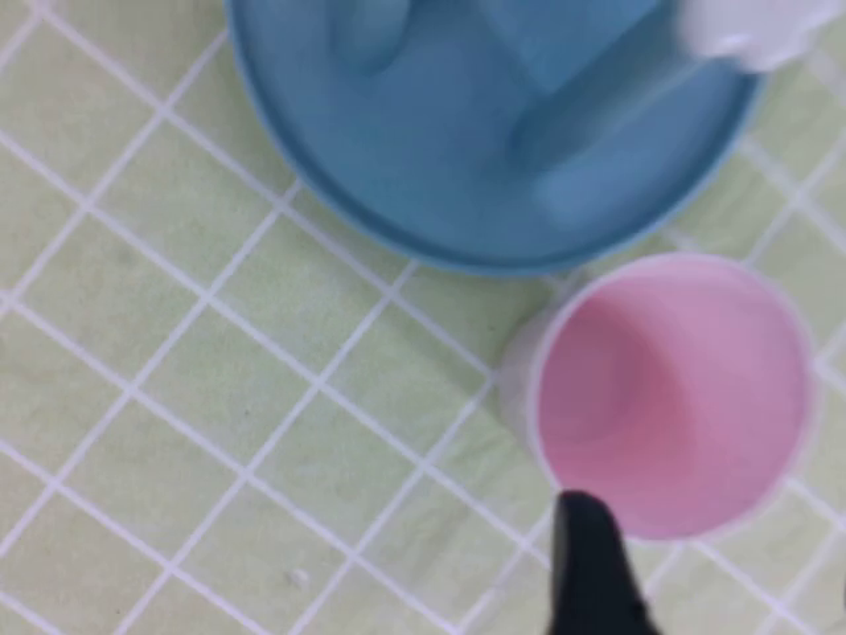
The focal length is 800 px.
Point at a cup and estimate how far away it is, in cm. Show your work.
Pixel: (676, 396)
Opposite edges: (550, 478), (795, 313)
Apparent span = √((795 - 550)² + (478 - 313)²) = 295 px
Physical span ≈ 9.2 cm
Distance from the camera = focal length · physical span / apparent span = 800 · 9.2 / 295 = 24.9 cm
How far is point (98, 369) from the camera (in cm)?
27.0
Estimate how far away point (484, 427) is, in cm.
29.0
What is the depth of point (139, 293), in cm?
27.0
